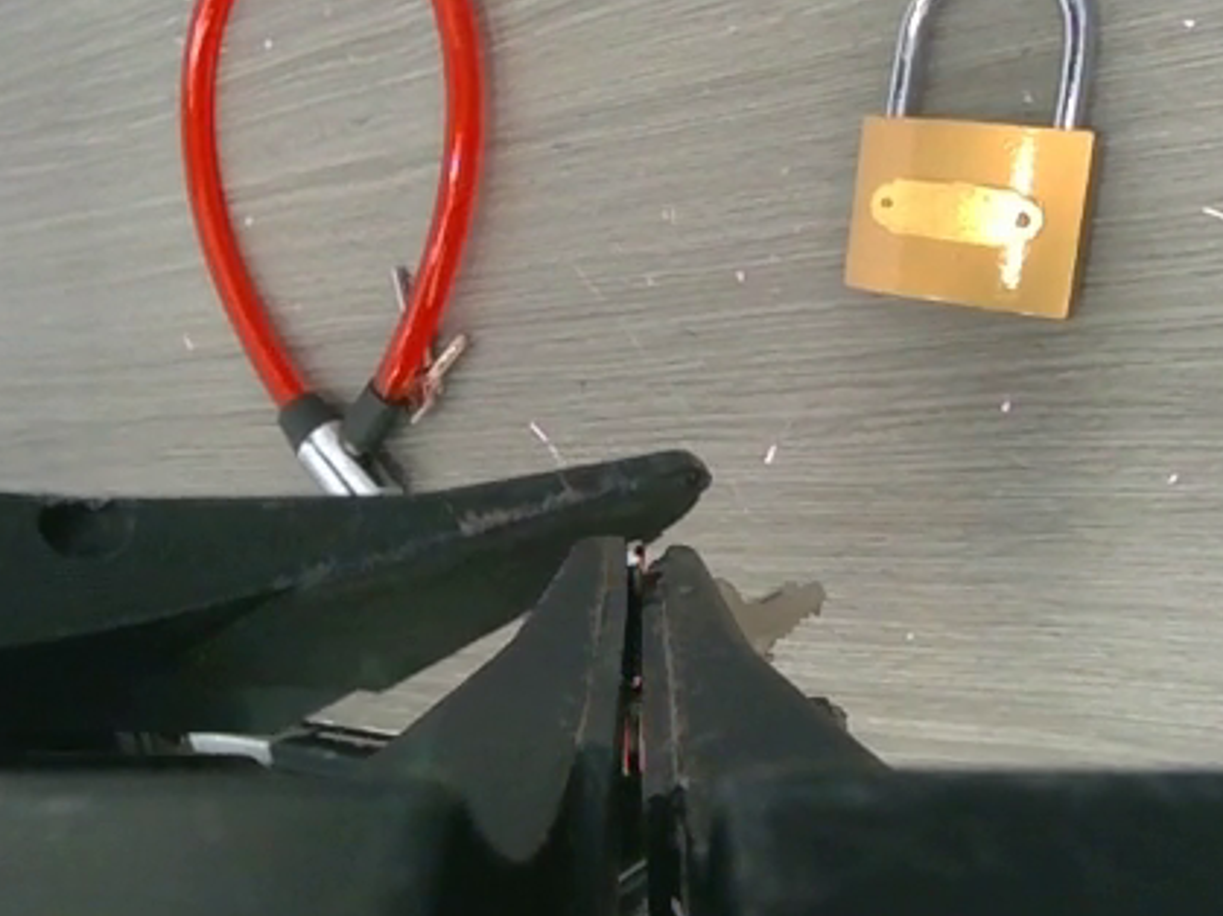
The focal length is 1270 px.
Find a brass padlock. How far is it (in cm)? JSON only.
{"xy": [976, 188], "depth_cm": 34.5}
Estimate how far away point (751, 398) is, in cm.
40.8
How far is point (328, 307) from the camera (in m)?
0.510
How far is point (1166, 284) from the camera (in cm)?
33.5
